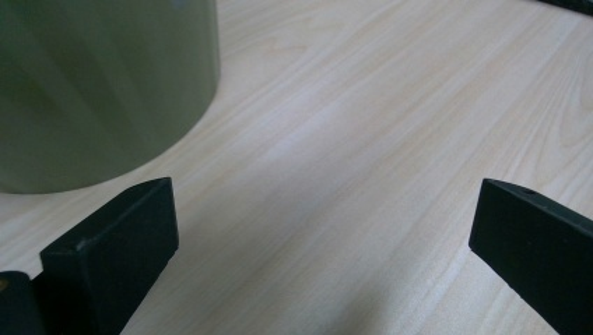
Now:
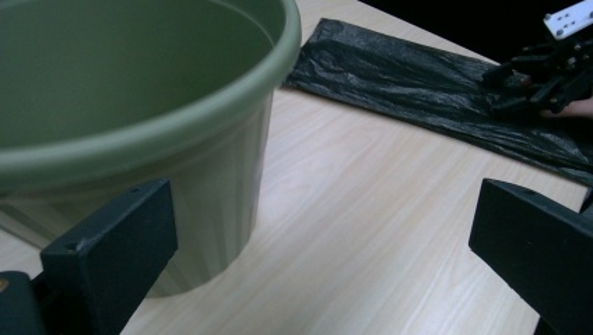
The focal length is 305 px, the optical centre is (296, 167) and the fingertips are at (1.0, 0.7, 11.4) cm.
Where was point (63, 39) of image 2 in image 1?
out of view
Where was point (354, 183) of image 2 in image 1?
[375, 45]
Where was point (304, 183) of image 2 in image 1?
[297, 44]
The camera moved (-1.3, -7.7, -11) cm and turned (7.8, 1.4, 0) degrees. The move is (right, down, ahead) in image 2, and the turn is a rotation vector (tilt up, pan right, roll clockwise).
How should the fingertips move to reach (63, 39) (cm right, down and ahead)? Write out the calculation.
In image 1: out of view, so can't triangulate
Depth ≈ 23.8 cm
Right of the camera ≈ -18.4 cm
Down from the camera ≈ -10.1 cm
Offset = (right, down, depth) - fingertips = (-18.4, -10.1, 23.8) - (1.0, 0.7, 11.4) = (-19.4, -10.8, 12.4) cm
Would the fingertips close on that exact spot? no
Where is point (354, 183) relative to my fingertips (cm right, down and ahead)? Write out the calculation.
In image 1: (375, 45)
Lens distortion: small
Without the rotation = (375, 45) rotated by (-7.8, -1.4, 0) degrees = (364, 92)
Parallax in y = 92 - 183 = -91 px
Pixels from centre = 92 - 167 = -75 px
Depth = (focal length · move down - pixels from centre · move ahead) / parallax = (305 · (-7.7) - (-75) · (-11)) / (-91) = (-2348.5 - 825) / (-91) = -3173.5 / (-91) = 34.9 cm
Right of the camera = (x - centre x) · depth / focal length = (354 - 296) · 34.9 / 305 = 6.6 cm
Down from the camera = (y - centre y) · depth / focal length = (183 - 167) · 34.9 / 305 = 1.8 cm
Offset = (right, down, depth) - fingertips = (6.6, 1.8, 34.9) - (1.0, 0.7, 11.4) = (5.6, 1.1, 23.5) cm
Would the fingertips close on that exact spot? no
